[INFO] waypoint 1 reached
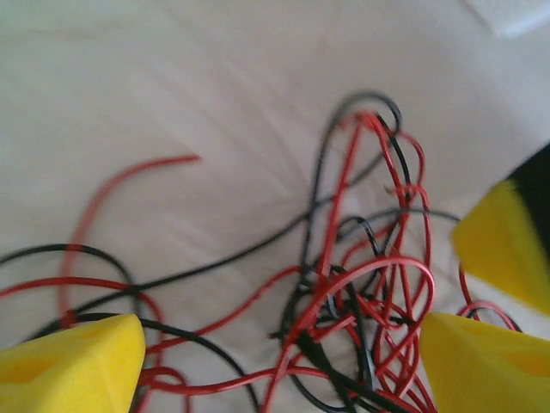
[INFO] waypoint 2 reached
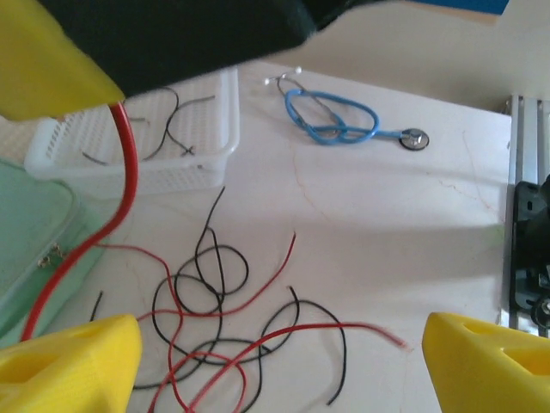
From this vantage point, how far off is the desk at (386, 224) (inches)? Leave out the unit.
18.1
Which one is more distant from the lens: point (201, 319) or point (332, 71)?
point (332, 71)
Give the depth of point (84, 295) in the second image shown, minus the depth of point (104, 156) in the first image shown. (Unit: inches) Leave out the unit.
9.6
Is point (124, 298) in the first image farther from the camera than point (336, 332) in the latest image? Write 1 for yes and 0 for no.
0
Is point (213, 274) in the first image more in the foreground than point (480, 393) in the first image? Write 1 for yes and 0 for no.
0
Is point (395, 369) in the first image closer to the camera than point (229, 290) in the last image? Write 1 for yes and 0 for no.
1
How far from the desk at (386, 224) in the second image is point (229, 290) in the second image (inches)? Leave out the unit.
8.9
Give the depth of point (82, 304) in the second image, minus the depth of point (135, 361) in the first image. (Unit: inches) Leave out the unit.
12.6
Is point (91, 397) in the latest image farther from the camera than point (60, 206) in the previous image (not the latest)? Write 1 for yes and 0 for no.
0
